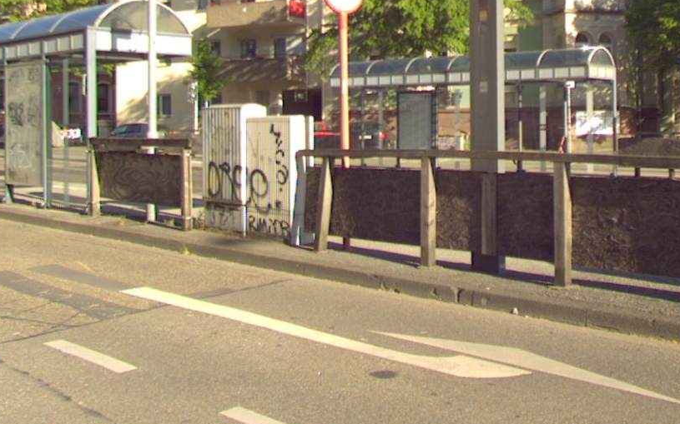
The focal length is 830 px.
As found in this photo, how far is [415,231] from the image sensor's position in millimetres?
7573

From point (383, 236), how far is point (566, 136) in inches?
511

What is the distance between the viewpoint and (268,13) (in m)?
40.5

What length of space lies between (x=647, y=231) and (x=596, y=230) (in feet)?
1.32

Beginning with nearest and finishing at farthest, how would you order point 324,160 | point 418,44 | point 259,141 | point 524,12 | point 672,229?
1. point 672,229
2. point 324,160
3. point 259,141
4. point 524,12
5. point 418,44

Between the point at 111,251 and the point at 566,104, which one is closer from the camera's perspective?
the point at 111,251

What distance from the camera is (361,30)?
39.4m

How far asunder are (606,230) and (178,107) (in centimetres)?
4191

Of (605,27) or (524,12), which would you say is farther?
(605,27)

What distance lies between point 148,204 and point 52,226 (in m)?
1.63

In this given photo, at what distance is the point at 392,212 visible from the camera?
7801 mm

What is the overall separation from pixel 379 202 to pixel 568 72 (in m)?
11.6

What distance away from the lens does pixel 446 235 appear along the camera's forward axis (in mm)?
7273

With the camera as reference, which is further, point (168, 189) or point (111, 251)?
point (168, 189)

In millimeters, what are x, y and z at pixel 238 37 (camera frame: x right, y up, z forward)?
(-5285, 8880, 43565)

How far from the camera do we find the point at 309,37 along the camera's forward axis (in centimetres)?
4102

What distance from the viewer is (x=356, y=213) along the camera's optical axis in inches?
323

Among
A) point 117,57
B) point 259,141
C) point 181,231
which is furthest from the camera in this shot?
point 117,57

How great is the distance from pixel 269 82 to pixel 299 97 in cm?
185

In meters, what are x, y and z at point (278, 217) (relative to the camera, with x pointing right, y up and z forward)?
(-0.63, -0.05, 9.01)

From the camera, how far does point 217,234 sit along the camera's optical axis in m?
9.79

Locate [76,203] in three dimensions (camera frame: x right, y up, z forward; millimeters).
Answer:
(-4312, 174, 14417)

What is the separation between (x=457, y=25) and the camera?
29.1 metres
